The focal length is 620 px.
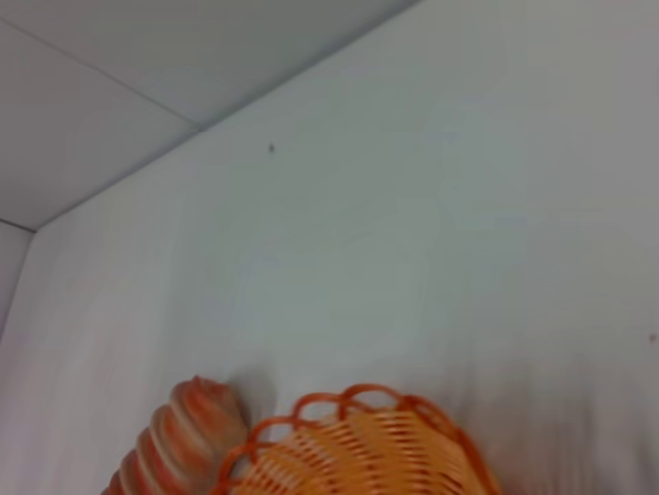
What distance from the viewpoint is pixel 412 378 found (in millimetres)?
283

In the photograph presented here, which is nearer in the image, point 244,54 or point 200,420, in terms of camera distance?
point 200,420

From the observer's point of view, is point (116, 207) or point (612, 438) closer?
point (612, 438)

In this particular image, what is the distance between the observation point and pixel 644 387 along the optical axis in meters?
0.210

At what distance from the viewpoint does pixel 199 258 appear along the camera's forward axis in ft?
1.561

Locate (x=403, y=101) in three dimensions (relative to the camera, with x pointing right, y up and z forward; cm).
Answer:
(3.8, 8.4, 35.5)

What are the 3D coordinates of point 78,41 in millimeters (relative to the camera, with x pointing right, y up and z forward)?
(-186, 150, 455)

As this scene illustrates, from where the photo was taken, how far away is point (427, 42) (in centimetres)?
35.7

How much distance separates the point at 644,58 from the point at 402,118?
0.132 meters

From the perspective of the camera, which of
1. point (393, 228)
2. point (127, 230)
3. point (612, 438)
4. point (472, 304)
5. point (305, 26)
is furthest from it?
point (127, 230)

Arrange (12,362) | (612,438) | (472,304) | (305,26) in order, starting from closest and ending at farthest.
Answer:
(612,438) → (472,304) → (305,26) → (12,362)

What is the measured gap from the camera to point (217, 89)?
486 mm

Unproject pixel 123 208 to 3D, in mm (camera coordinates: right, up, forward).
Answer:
(-214, 40, 629)

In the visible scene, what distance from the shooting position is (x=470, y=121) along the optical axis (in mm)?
311

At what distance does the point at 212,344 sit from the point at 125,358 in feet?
0.421

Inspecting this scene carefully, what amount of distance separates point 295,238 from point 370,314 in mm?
93

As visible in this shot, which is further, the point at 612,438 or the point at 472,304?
the point at 472,304

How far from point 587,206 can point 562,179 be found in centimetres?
1.8

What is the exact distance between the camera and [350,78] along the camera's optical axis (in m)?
0.404

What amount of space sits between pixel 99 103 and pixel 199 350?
9.24 inches

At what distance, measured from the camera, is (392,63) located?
37.5 centimetres

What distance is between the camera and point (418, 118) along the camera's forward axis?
340 millimetres

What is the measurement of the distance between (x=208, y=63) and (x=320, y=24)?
97mm
